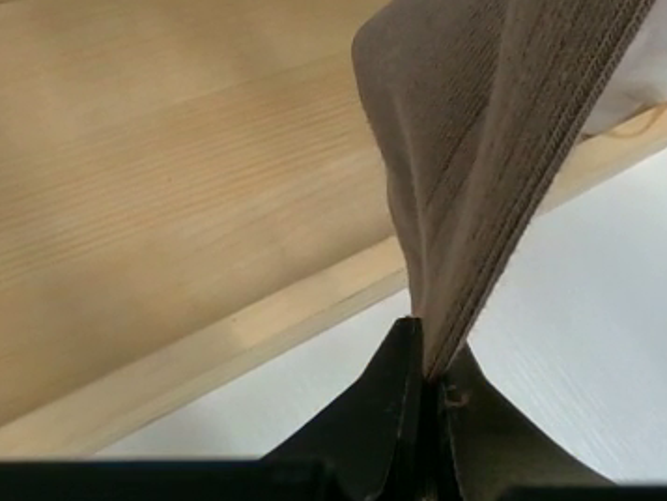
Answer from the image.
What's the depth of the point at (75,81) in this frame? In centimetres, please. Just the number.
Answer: 37.3
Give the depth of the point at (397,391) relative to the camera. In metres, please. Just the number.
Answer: 0.104
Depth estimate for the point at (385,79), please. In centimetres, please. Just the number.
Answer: 13.8
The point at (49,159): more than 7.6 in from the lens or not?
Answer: yes
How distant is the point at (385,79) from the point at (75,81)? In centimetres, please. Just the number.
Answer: 27.6
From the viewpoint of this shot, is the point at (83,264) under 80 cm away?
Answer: yes
